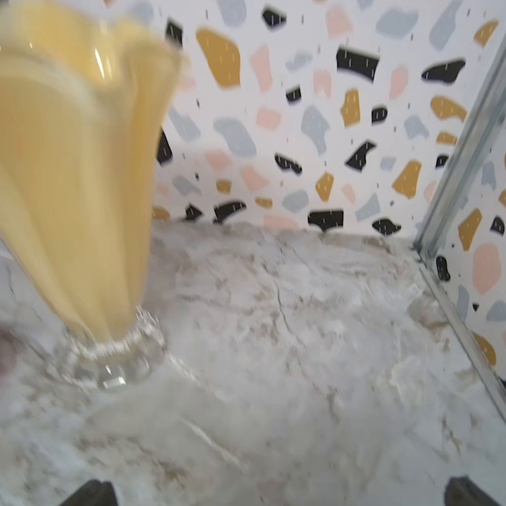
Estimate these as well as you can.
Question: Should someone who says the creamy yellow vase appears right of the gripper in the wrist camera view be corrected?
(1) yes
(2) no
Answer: 1

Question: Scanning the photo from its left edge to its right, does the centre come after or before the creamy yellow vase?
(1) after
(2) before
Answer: 1

